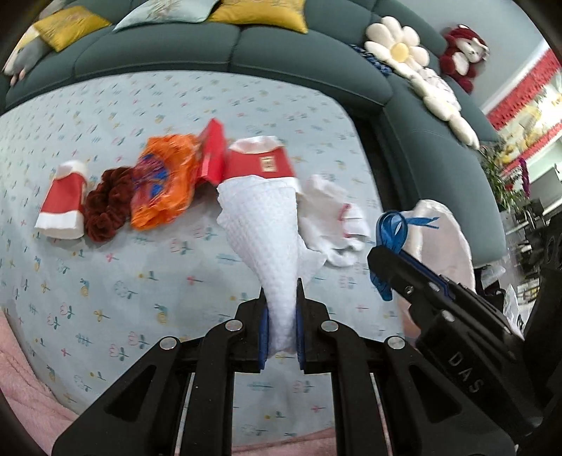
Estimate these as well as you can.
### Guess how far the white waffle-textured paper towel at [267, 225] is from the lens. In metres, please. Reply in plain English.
Around 0.112 m.

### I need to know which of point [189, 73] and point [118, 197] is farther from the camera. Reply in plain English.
Point [189, 73] is the farther one.

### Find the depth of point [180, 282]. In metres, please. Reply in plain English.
Roughly 0.192 m from the viewpoint.

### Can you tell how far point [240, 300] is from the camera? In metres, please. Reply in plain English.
About 0.204 m from the camera.

